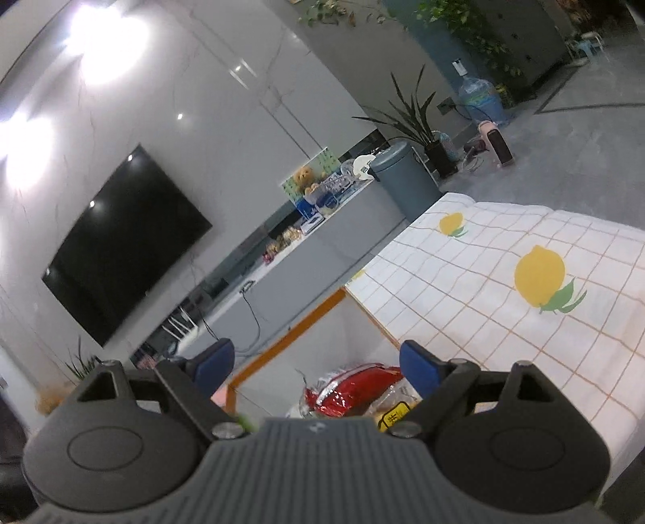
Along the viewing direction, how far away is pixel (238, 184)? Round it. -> Approximately 65 in.
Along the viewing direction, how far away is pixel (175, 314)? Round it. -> Approximately 69 in.
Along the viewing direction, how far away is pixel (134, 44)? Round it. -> Approximately 49 in.
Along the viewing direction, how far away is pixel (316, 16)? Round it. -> Approximately 57 in.
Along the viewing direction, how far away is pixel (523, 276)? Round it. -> Approximately 12 in.
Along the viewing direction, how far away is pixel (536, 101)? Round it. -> Approximately 60 in.
